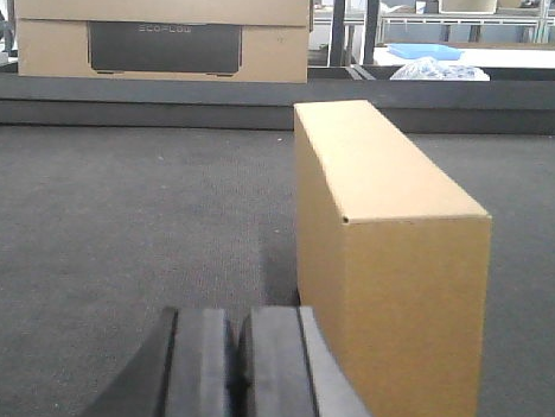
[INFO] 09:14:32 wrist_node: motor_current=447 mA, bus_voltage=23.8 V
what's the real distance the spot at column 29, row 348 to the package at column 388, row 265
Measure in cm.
Around 26.4 centimeters.

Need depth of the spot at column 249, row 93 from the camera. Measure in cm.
Around 92.0 centimeters.

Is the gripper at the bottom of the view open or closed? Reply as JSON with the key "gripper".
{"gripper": "closed"}

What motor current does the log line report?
447 mA

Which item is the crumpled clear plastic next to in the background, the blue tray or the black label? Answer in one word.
Tray

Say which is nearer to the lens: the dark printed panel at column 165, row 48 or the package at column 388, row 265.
The package.

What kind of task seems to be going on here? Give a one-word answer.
Packaging

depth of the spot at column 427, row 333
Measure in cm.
Around 23.4 centimeters.

